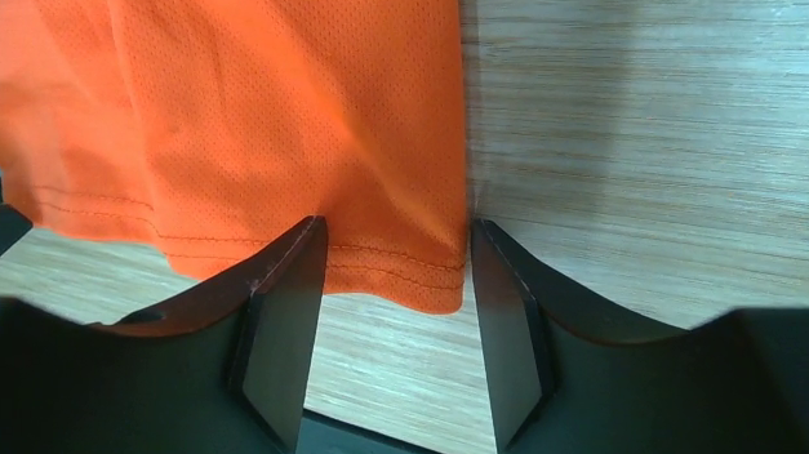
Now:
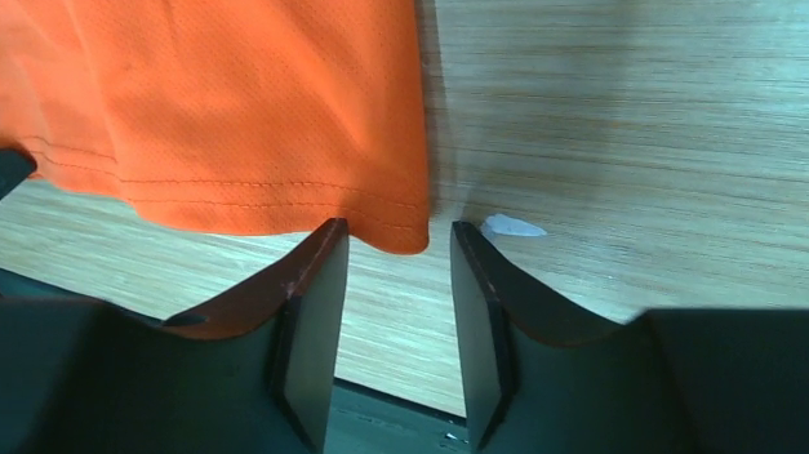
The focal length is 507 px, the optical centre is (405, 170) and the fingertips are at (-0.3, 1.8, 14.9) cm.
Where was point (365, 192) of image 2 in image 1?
[405, 256]
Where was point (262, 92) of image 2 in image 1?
[306, 158]
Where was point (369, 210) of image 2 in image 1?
[405, 272]
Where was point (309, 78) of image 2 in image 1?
[353, 146]
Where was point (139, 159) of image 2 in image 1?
[179, 216]
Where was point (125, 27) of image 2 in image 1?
[177, 94]
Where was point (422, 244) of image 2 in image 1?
[456, 304]
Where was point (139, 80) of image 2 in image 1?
[185, 142]
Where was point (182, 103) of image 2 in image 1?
[225, 165]
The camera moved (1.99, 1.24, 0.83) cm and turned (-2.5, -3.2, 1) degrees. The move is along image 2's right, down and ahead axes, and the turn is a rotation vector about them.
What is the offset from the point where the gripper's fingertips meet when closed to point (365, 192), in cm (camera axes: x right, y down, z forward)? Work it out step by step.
Same point in image 1: (405, 256)
Lens distortion: small
Corrected for the turn = (405, 256) rotated by (2.5, 3.2, -1) degrees = (435, 233)
Disparity in x = 435 − 365 = 70 px
Pixels from centre = 435 − 405 = 30 px
Depth = (focal length × move right − pixels from centre × move ahead) / disparity = (507 × 1.99 − 30 × 0.83) / 70 = (1008.93 − 24.9) / 70 = 984.03 / 70 = 14.1 cm
Right of the camera = (x − centre x) × depth / focal length = (365 − 405) × 14.1 / 507 = -1.1 cm
Down from the camera = (y − centre y) × depth / focal length = (192 − 170) × 14.1 / 507 = 0.6 cm
Offset = (right, down, depth) − fingertips = (-1.1, 0.6, 14.1) − (-0.3, 1.8, 14.9) = (-0.8, -1.2, -0.8) cm
Would closing now pinch that exact spot? maybe
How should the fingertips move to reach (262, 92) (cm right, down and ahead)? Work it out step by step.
Same point in image 1: (306, 158)
Lens distortion: small
Corrected for the turn = (306, 158) rotated by (2.5, 3.2, -1) degrees = (335, 138)
Disparity in x = 335 − 262 = 73 px
Pixels from centre = 335 − 405 = -70 px
Depth = (focal length × move right − pixels from centre × move ahead) / disparity = (507 × 1.99 − (-70) × 0.83) / 73 = (1008.93 − (-58.1)) / 73 = 1067.03 / 73 = 14.6 cm
Right of the camera = (x − centre x) × depth / focal length = (262 − 405) × 14.6 / 507 = -4.1 cm
Down from the camera = (y − centre y) × depth / focal length = (92 − 170) × 14.6 / 507 = -2.2 cm
Offset = (right, down, depth) − fingertips = (-4.1, -2.2, 14.6) − (-0.3, 1.8, 14.9) = (-3.8, -4.0, -0.3) cm
Would closing now pinch that exact spot? no
